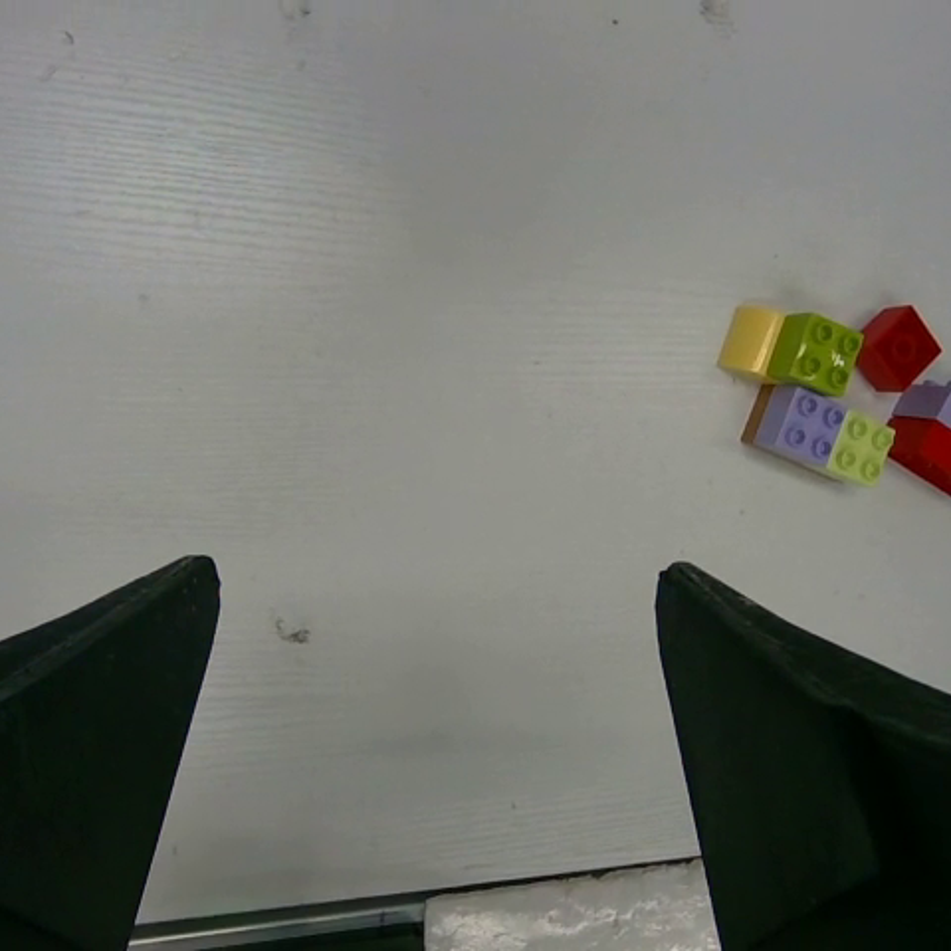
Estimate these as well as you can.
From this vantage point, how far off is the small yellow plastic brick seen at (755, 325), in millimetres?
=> Approximately 376 mm
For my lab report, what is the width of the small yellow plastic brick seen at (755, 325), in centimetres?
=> Approximately 2.4 cm
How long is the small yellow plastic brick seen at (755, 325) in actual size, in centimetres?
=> Approximately 3.5 cm
